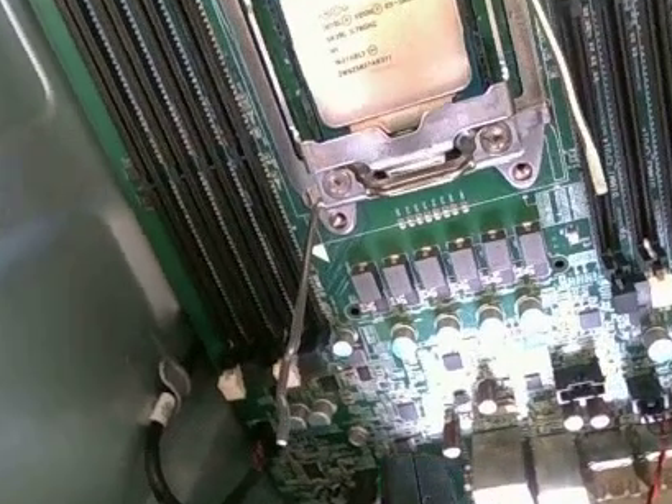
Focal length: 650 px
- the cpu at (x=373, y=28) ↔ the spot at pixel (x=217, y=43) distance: 0.045 metres.
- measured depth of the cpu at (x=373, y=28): 0.168 metres.
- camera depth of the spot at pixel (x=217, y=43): 0.184 metres.
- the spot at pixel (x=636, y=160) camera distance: 0.174 metres.
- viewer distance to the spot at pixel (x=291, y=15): 0.171 metres.
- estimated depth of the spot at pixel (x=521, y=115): 0.176 metres.
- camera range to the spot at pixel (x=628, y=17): 0.161 metres.
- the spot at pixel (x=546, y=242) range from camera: 0.192 metres.
